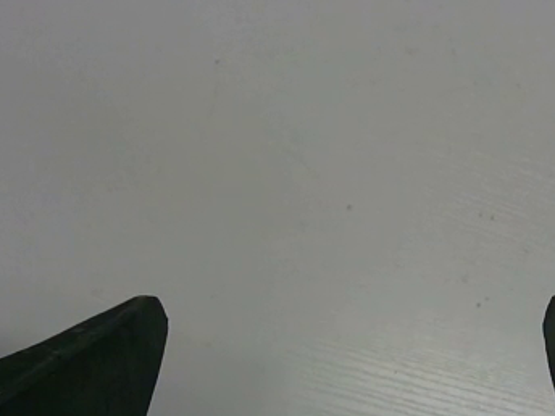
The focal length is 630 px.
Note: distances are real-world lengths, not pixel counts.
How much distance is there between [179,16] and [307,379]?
0.237 m

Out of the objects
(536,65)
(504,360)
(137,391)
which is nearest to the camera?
(137,391)

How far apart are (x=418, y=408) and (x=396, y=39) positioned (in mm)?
238

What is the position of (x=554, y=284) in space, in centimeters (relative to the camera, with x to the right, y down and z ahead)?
(17.6, 4.8, 37.9)

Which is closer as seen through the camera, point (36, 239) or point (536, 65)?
point (36, 239)

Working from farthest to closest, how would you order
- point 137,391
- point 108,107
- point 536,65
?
point 536,65
point 108,107
point 137,391

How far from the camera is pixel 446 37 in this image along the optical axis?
1.385 feet

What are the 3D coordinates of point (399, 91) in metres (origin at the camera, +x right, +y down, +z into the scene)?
(0.080, -0.076, 0.409)

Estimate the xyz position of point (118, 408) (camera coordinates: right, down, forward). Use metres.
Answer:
(-0.031, 0.040, 0.128)

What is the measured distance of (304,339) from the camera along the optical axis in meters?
0.361

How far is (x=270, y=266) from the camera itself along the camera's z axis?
372mm

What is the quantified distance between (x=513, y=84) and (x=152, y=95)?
9.28 inches

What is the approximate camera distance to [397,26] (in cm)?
42.2

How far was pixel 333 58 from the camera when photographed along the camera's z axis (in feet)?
1.351

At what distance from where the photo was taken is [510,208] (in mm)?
391

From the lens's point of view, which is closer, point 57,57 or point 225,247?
point 225,247

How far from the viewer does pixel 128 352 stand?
134 mm

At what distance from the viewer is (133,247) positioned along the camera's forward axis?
1.215 feet

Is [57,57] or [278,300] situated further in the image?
[57,57]

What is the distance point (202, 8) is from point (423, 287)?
0.733 ft

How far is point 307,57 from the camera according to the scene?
0.411 metres

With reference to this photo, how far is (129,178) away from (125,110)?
4.2cm

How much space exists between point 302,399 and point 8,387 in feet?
0.896
